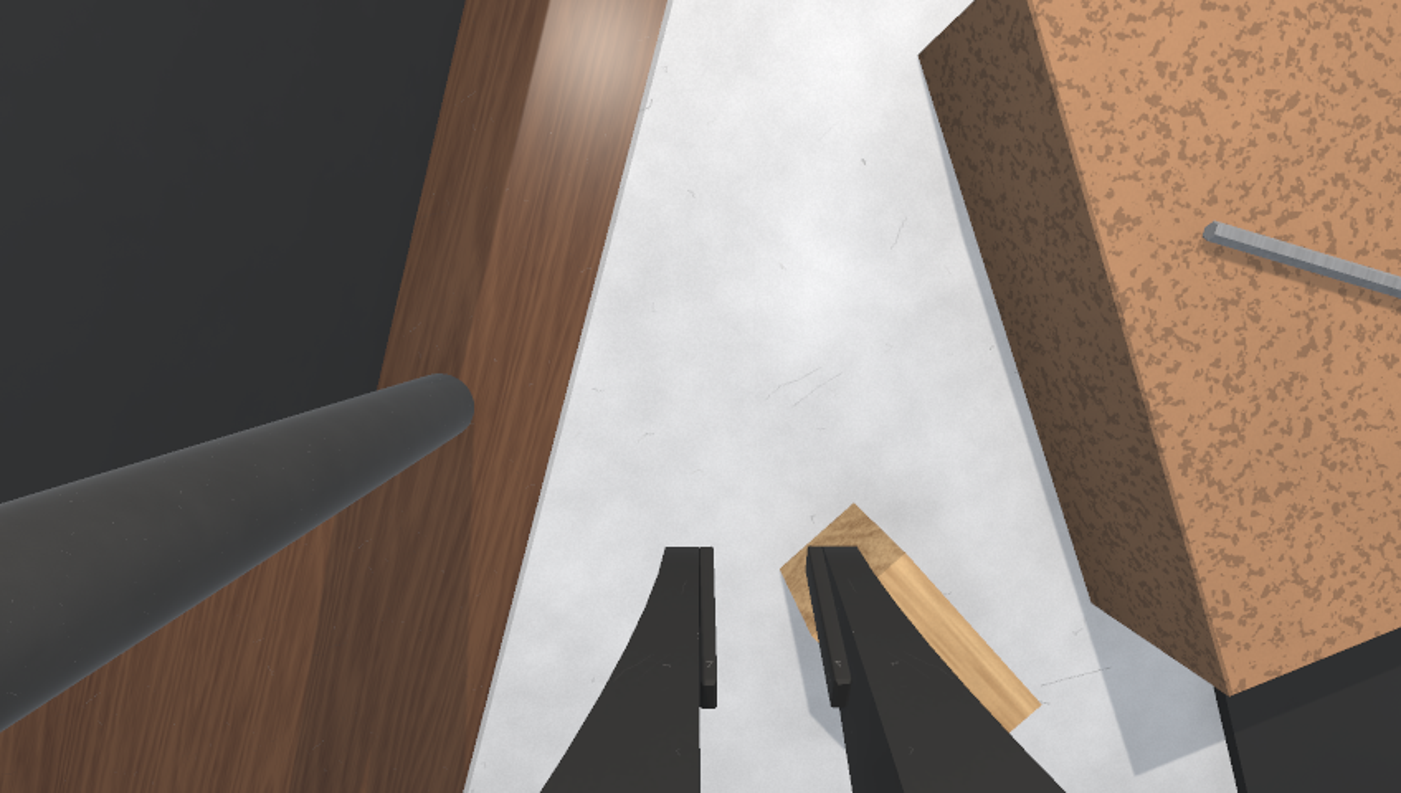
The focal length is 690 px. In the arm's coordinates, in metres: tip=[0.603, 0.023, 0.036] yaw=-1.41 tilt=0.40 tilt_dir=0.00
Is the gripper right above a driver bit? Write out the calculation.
Driver bit: pixel (1302, 258)
Going straight down, the gripper lands at: (705, 429)
Gap right in the image ≈ 0.151 m
Gap up in the image ≈ 0.055 m
Image right, in the arm's axes = (cos(yaw), sin(yaw)) = (cos(-1.41), sin(-1.41)) = (0.160, -0.987)
Image up, in the arm's axes = (-sin(yaw), cos(yaw)) = (0.987, 0.160)
Move = gap right * image right + gap up * image up = 0.151 * (0.160, -0.987) + 0.055 * (0.987, 0.160) = (0.078, -0.140) m
Target = tip + move = (0.603, 0.023) + (0.078, -0.140) = (0.681, -0.117) m
Length of the move = sqrt(0.078^2 + (-0.140)^2) = 0.160 m
Lined up (within 0.02 m)? 0.160 >= 0.02, so no
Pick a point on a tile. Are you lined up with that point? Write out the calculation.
Tile: pixel (1320, 724)
Going straight down, the gripper lands at: (705, 429)
Gap right in the image ≈ 0.241 m
Gap up in the image ≈ -0.121 m
Image right, in the arm's axes = (cos(yaw), sin(yaw)) = (cos(-1.41), sin(-1.41)) = (0.160, -0.987)
Image up, in the arm's axes = (-sin(yaw), cos(yaw)) = (0.987, 0.160)
Move = gap right * image right + gap up * image up = 0.241 * (0.160, -0.987) + (-0.121) * (0.987, 0.160) = (-0.081, -0.257) m
Target = tip + move = (0.603, 0.023) + (-0.081, -0.257) = (0.522, -0.234) m
Length of the move = sqrt((-0.081)^2 + (-0.257)^2) = 0.269 m
Lined up (within 0.02 m)? 0.269 >= 0.02, so no
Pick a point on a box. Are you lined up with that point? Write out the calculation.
Box: pixel (1185, 341)
Going straight down, the gripper lands at: (705, 429)
Gap right in the image ≈ 0.124 m
Gap up in the image ≈ 0.033 m
Image right, in the arm's axes = (cos(yaw), sin(yaw)) = (cos(-1.41), sin(-1.41)) = (0.160, -0.987)
Image up, in the arm's axes = (-sin(yaw), cos(yaw)) = (0.987, 0.160)
Move = gap right * image right + gap up * image up = 0.124 * (0.160, -0.987) + 0.033 * (0.987, 0.160) = (0.052, -0.117) m
Target = tip + move = (0.603, 0.023) + (0.052, -0.117) = (0.655, -0.094) m
Length of the move = sqrt(0.052^2 + (-0.117)^2) = 0.128 m
Lined up (within 0.02 m)? 0.128 >= 0.02, so no
